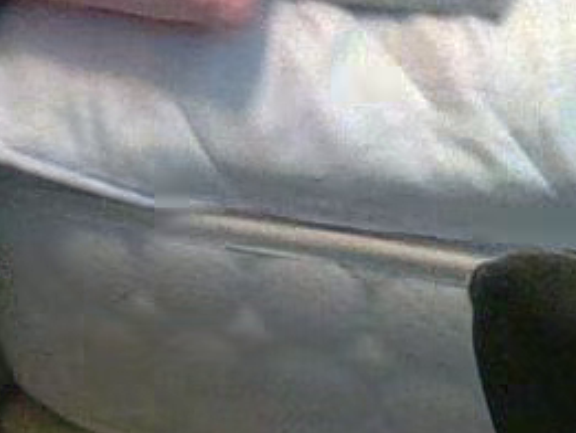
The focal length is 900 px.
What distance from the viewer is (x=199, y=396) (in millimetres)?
603

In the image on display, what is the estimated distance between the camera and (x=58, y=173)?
522 mm

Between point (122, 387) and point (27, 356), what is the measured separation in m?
0.079

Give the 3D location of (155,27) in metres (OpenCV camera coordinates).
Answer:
(-0.079, -0.112, 0.527)

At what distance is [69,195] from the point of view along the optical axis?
53.5cm

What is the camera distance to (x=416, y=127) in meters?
0.466

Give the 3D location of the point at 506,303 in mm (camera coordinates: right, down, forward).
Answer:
(23, 9, 98)

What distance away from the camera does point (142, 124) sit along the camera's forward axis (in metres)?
0.510

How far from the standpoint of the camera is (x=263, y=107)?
1.618 ft

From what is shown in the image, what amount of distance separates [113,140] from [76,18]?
0.090m

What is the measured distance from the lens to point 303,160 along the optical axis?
0.481 metres

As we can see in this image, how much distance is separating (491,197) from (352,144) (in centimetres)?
7.4

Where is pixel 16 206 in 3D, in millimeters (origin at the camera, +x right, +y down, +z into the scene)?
(-173, -5, 554)

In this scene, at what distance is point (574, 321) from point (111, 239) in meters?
0.477

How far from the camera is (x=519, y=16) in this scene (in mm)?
492

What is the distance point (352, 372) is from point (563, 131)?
184 millimetres

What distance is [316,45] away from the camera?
1.648 ft

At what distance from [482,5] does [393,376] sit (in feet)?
0.687
